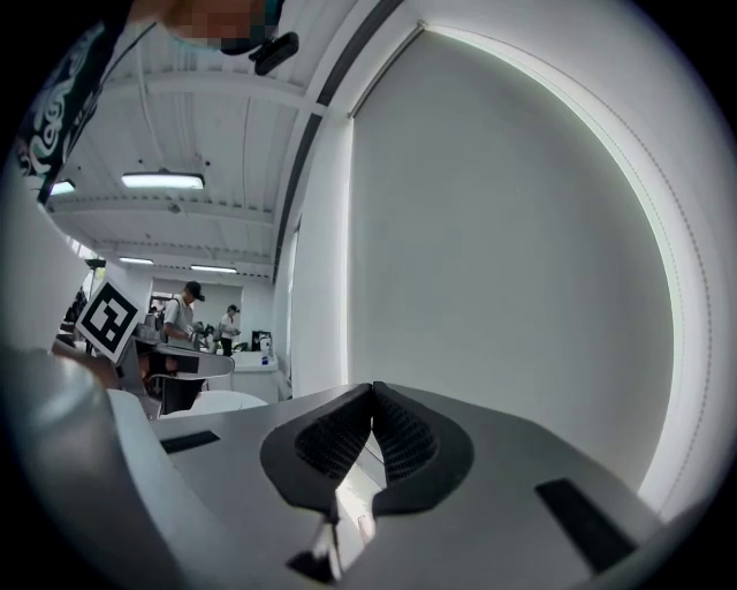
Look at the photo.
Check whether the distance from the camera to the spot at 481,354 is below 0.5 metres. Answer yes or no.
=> Yes
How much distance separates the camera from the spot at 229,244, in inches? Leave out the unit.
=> 121.0
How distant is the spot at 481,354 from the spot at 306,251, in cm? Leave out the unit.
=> 73.0
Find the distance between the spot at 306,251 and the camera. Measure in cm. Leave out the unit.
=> 73.2
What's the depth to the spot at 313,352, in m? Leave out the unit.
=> 0.625
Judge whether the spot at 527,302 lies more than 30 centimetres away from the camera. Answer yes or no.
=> No
